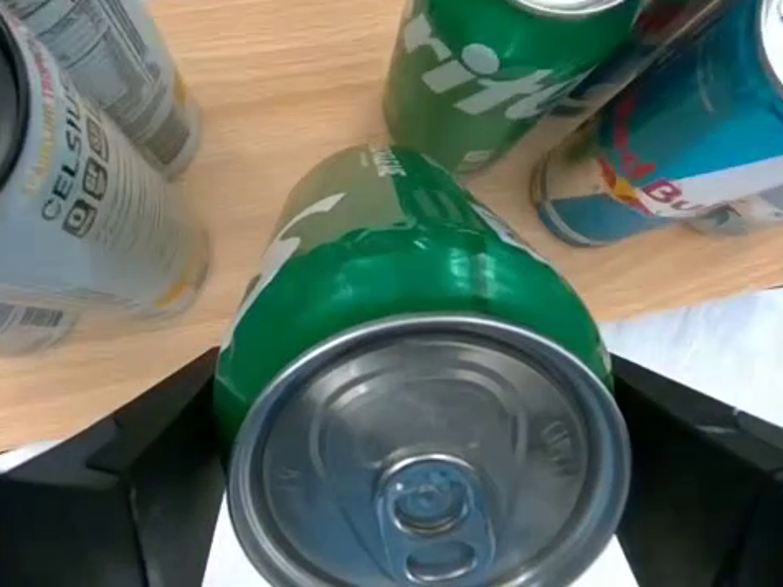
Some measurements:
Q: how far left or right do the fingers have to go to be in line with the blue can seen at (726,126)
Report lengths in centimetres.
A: right 8.9 cm
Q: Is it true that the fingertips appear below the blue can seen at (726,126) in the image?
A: yes
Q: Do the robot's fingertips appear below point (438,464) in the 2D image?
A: no
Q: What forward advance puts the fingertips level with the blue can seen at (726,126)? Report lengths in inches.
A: approximately 1.9 in
